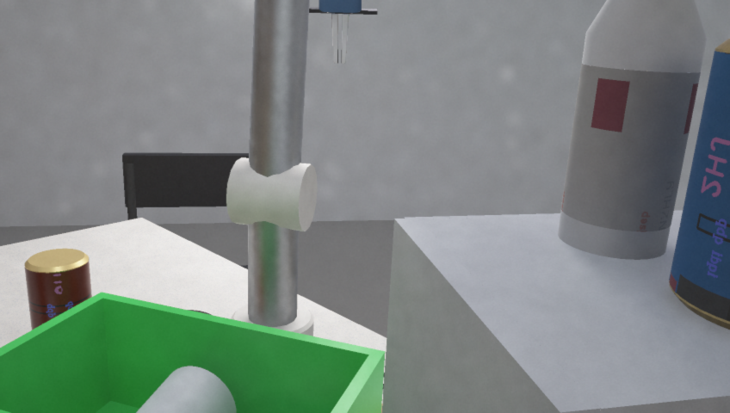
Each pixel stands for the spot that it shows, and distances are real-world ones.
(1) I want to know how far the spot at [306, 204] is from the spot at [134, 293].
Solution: Roughly 34.3 cm.
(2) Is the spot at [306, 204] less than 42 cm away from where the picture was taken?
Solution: no
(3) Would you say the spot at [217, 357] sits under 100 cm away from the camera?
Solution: yes
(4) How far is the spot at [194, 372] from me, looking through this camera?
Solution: About 57.3 cm from the camera.
